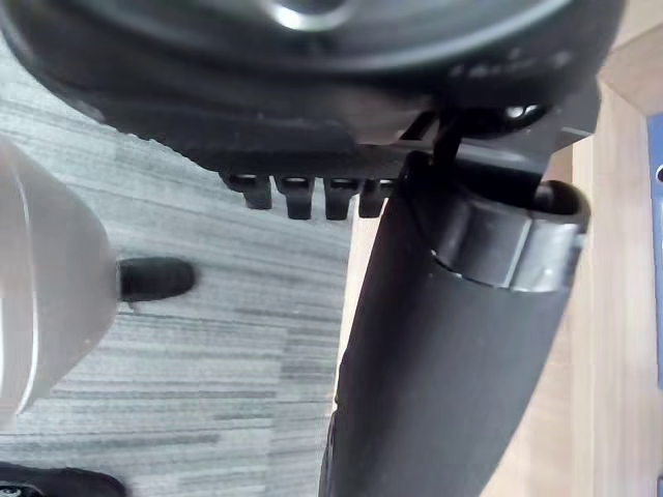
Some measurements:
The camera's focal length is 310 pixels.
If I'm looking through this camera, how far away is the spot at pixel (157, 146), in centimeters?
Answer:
It's about 54.3 cm away.
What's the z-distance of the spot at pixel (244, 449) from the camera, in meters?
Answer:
It's roughly 0.566 m from the lens.
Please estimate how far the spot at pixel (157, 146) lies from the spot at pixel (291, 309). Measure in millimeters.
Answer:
I get 377 mm.
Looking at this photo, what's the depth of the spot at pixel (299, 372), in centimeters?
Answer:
Estimated at 62.2 cm.
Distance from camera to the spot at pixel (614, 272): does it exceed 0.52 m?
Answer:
no
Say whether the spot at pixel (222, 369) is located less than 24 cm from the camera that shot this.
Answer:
no
